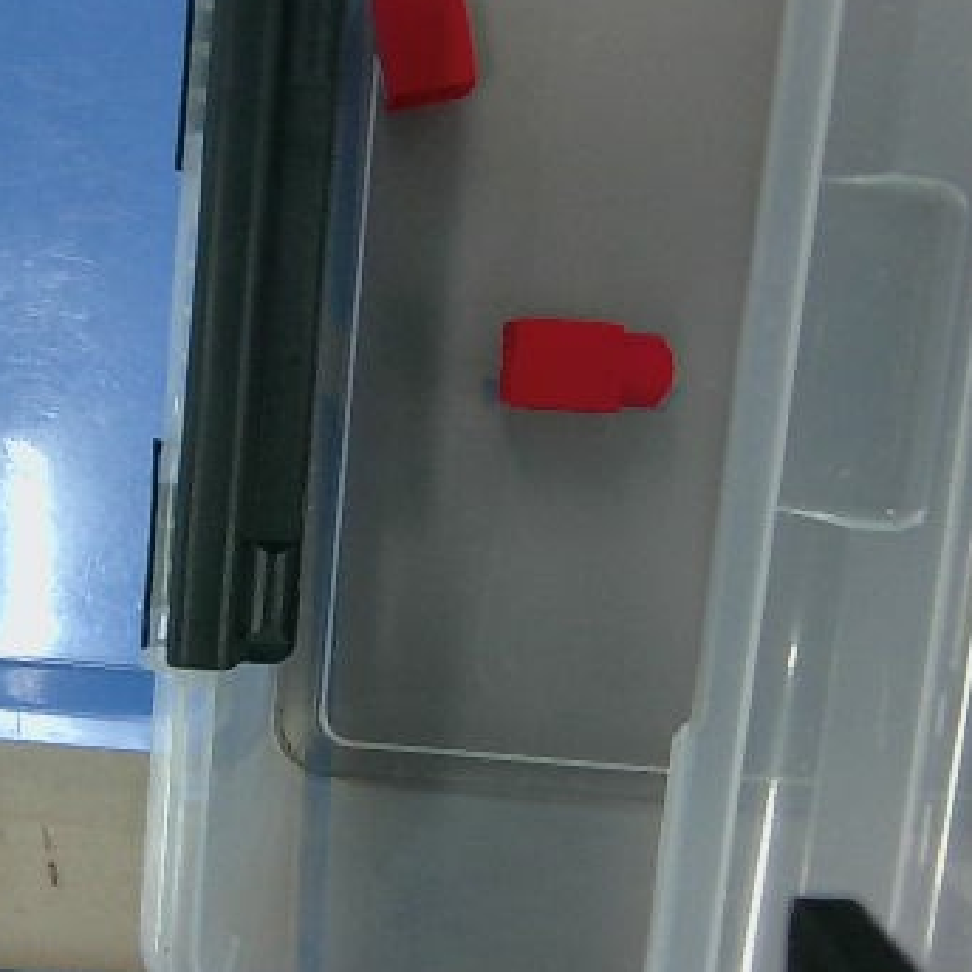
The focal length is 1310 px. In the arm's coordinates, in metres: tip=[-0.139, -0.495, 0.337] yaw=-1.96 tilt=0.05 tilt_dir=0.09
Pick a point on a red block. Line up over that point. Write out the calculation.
Red block: at (558, 365)
Spot straight below the gripper: (346, 541)
Gap right in the image ≈ 0.074 m
Gap up in the image ≈ 0.066 m
Image right, in the arm's axes = (cos(yaw), sin(yaw)) = (cos(-1.96), sin(-1.96)) = (-0.379, -0.925)
Image up, in the arm's axes = (-sin(yaw), cos(yaw)) = (0.925, -0.379)
Move = gap right × image right + gap up × image up = 0.074 × (-0.379, -0.925) + 0.066 × (0.925, -0.379) = (0.033, -0.093) m
Target = tip + move = (-0.139, -0.495) + (0.033, -0.093) = (-0.106, -0.588) m
Length of the move = √(0.033² + (-0.093)²) = 0.099 m
Lined up before the move (within 0.02 m)? 0.099 ≥ 0.02, so no
